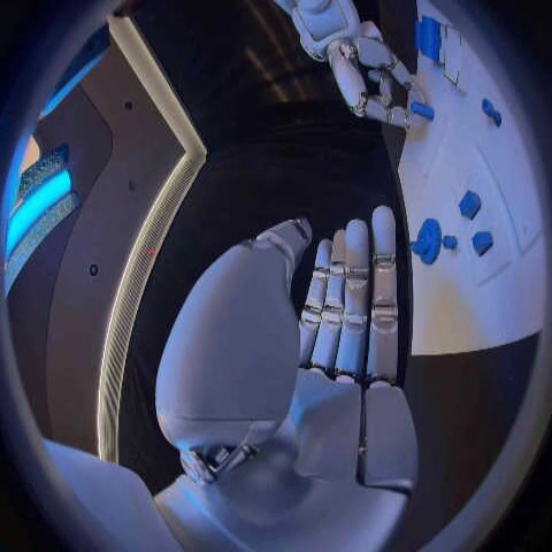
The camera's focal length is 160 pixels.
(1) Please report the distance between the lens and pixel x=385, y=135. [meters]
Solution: About 0.350 m
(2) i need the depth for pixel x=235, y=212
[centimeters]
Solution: About 93.4 cm
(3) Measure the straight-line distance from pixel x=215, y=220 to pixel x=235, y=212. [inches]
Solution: About 6.2 in
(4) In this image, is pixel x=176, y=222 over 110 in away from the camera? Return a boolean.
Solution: False
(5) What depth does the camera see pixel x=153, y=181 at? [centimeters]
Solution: About 102.9 cm
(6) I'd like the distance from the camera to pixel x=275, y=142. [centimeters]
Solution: About 102.6 cm
